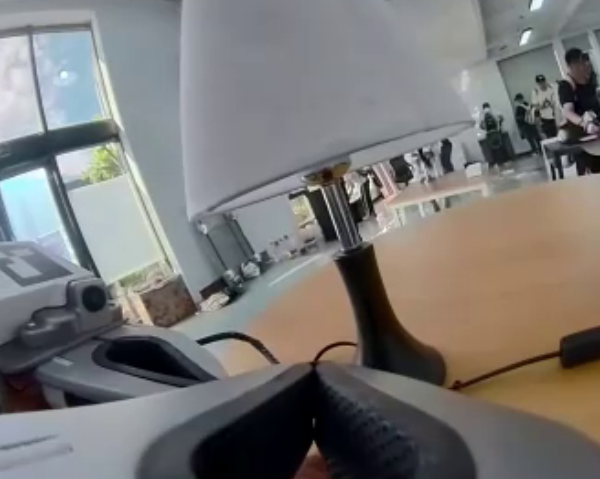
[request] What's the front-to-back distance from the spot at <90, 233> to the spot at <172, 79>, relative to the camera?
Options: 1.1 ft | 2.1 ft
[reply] 2.1 ft
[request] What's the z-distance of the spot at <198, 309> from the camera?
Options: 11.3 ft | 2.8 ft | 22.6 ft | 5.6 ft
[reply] 11.3 ft
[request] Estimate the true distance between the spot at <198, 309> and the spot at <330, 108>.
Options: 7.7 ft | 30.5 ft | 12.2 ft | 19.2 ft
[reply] 12.2 ft
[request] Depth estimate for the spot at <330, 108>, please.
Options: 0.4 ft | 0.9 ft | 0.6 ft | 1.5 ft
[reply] 0.4 ft
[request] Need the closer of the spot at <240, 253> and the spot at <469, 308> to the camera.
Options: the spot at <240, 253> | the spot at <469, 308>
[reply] the spot at <469, 308>
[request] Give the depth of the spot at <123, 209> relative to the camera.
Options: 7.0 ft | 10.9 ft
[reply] 10.9 ft
